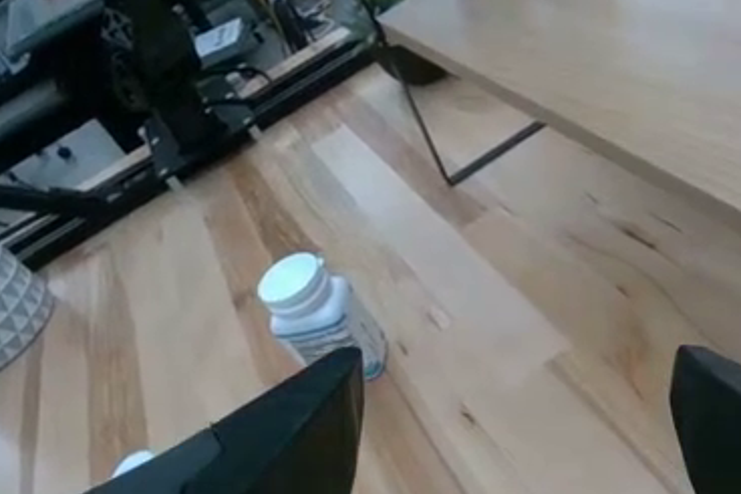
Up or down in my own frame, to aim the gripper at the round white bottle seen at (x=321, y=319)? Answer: down
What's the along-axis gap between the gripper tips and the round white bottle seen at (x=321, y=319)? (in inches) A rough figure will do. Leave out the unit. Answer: 10
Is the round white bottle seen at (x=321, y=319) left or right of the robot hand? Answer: left
